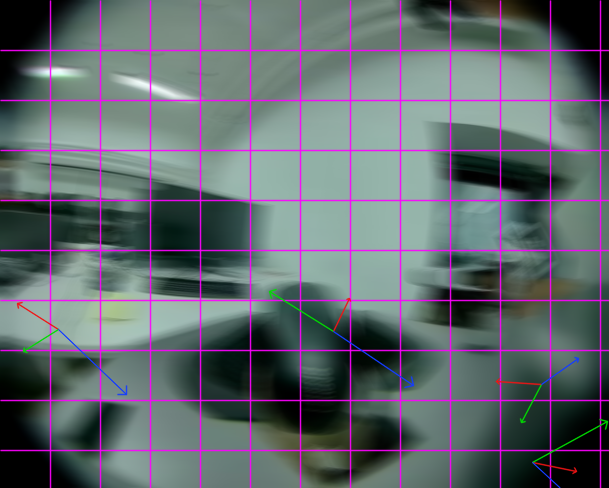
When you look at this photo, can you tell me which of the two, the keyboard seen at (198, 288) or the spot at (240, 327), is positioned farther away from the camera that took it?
The keyboard seen at (198, 288)

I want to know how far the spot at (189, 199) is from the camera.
570 mm

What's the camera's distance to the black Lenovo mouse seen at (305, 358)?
67 mm

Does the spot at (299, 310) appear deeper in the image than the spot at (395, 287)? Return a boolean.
False

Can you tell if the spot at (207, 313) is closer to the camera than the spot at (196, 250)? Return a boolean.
True

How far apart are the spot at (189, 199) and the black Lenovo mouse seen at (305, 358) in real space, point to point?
802 mm

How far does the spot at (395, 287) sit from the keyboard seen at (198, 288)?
883 mm

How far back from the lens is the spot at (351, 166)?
792 mm

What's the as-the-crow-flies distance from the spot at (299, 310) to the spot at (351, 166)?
915 mm

